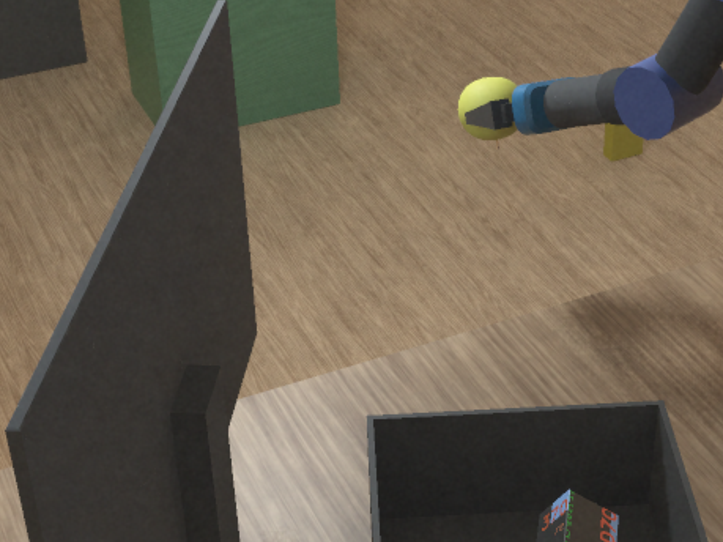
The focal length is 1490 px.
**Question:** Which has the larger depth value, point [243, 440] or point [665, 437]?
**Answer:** Point [243, 440]

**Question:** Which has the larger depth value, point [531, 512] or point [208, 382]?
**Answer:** Point [531, 512]

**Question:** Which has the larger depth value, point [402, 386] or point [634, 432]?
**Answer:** Point [402, 386]

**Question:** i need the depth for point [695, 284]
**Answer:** 1.6 meters

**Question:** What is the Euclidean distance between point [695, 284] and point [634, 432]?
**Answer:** 0.4 meters

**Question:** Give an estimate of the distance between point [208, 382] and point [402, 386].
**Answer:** 0.5 meters

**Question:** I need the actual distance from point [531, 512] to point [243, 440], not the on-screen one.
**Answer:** 0.3 meters

